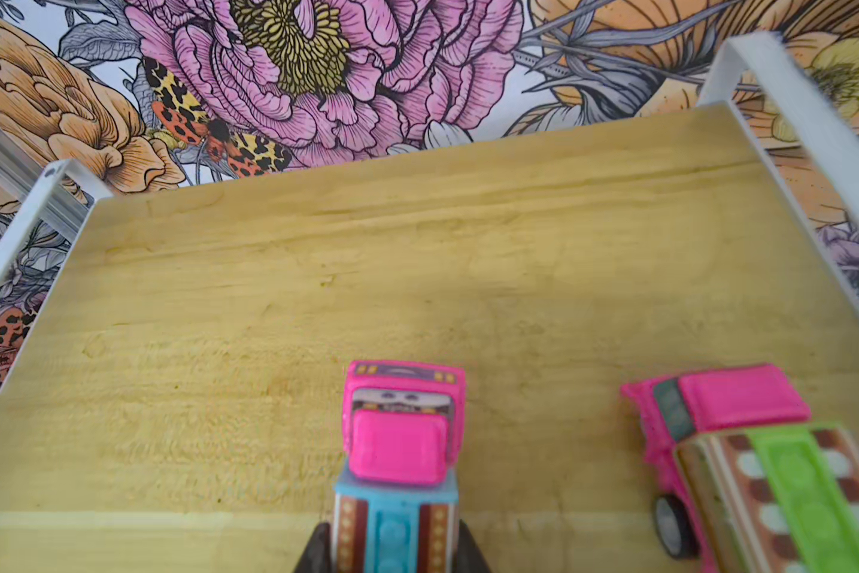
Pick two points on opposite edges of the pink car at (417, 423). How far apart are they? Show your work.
True span ≈ 2.8 cm
Endpoints: (342, 417), (464, 428)
Apparent span = √((464 − 342)² + (428 − 417)²) = 122 px
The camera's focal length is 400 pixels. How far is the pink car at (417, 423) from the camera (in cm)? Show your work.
Depth = focal length × true span / apparent span = 400 × 2.8 / 122 = 9.2 cm
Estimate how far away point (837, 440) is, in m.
0.07
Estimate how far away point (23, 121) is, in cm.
50.7
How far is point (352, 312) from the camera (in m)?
0.14
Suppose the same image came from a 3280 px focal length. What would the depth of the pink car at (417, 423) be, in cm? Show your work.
Depth = focal length × true span / apparent span = 3280 × 2.8 / 122 = 75.3 cm
